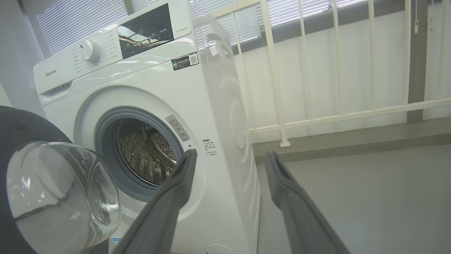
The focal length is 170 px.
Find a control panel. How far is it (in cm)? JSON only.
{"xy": [144, 32], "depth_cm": 40.1}
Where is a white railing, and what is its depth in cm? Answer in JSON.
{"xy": [274, 70], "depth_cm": 116.7}
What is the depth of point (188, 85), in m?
0.411
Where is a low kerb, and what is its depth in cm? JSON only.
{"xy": [352, 137], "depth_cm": 118.0}
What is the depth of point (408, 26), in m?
0.909
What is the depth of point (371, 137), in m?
1.110
